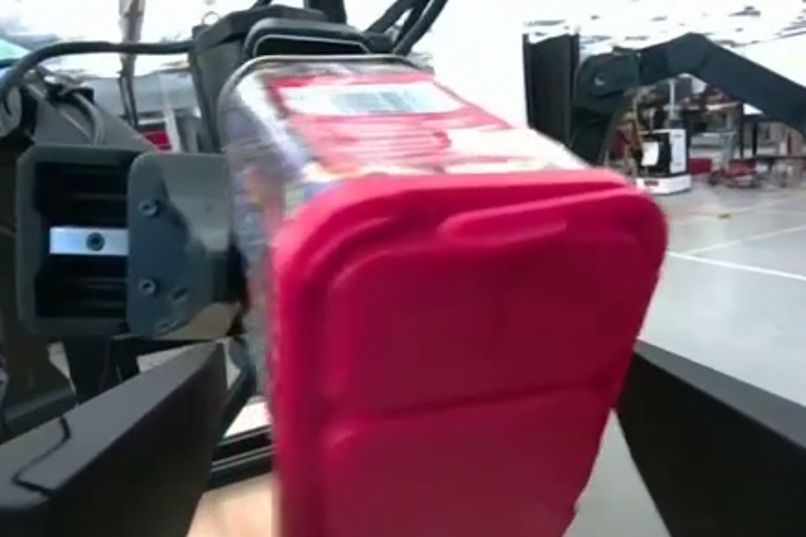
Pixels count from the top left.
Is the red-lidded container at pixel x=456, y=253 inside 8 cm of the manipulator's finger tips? Yes
